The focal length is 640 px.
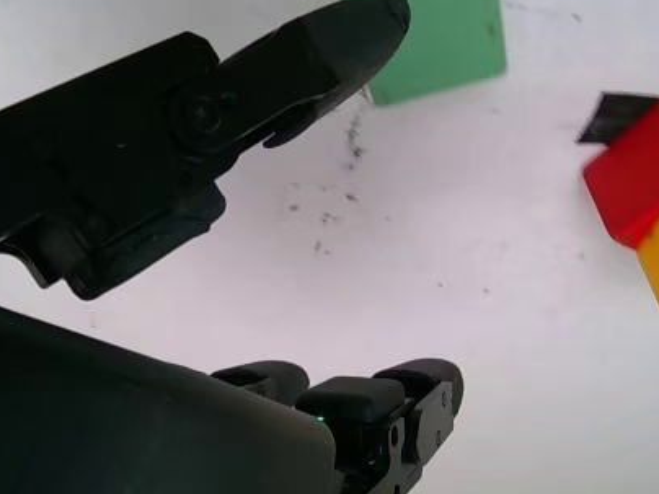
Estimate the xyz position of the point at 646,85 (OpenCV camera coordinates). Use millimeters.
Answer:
(136, -69, 286)

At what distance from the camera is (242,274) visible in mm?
381

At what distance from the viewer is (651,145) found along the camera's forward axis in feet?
0.944

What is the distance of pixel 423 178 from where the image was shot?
326mm

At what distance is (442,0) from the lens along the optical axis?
0.665ft

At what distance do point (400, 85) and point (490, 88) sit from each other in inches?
2.96

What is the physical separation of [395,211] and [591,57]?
4.62 inches

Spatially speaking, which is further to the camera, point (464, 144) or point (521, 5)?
point (464, 144)

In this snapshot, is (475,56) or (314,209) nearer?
(475,56)

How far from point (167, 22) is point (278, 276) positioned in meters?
0.169

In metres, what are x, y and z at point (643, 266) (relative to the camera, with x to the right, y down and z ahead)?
(0.137, 0.009, 0.289)

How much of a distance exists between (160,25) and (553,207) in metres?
0.215

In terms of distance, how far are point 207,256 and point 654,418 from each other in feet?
1.285

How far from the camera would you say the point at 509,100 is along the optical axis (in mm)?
290

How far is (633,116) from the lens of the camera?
29.8 cm

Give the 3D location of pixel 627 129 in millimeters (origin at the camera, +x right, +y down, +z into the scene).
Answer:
(135, -54, 303)

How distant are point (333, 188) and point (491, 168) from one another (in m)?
0.078

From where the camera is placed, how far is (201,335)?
0.427 m

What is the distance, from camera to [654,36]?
0.268 meters

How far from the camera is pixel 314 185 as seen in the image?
1.074ft

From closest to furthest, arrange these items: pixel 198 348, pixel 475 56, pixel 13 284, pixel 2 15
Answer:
pixel 475 56, pixel 2 15, pixel 13 284, pixel 198 348

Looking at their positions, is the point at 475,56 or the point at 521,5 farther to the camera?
the point at 521,5

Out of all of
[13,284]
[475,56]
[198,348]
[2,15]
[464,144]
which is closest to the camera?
[475,56]
